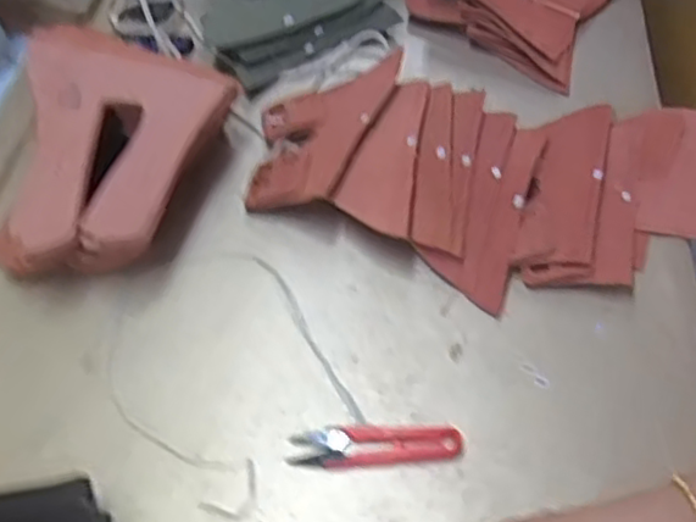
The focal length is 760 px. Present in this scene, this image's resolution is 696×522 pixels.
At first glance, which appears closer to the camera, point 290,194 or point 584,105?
point 290,194

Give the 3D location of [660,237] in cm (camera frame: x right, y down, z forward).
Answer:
(23.4, -1.6, 54.6)

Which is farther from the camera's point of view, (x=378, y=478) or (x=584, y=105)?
(x=584, y=105)

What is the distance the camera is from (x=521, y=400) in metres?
0.50

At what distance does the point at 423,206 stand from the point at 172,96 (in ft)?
0.66

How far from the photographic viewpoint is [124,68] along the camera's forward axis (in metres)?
0.60

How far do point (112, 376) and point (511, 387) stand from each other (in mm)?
254

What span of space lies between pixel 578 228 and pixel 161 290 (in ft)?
0.97

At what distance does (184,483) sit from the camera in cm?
49.3

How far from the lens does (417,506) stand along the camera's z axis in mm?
470

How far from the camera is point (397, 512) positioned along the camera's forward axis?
46.9 cm

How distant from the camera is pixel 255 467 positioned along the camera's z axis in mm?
495

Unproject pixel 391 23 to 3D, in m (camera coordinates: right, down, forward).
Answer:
(0.039, -0.216, 0.683)

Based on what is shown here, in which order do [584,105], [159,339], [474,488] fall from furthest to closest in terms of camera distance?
[584,105]
[159,339]
[474,488]

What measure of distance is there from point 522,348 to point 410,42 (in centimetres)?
31.5

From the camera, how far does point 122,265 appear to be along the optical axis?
1.822 feet

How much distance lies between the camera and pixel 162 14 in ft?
2.36

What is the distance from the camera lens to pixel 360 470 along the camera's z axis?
1.598ft

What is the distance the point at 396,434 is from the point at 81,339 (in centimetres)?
21.7

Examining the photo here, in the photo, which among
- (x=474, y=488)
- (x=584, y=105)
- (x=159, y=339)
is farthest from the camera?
(x=584, y=105)

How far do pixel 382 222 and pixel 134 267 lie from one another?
0.17 metres

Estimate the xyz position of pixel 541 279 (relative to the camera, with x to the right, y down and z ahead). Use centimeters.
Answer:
(13.8, 1.4, 53.6)

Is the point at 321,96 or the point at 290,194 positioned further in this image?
the point at 321,96
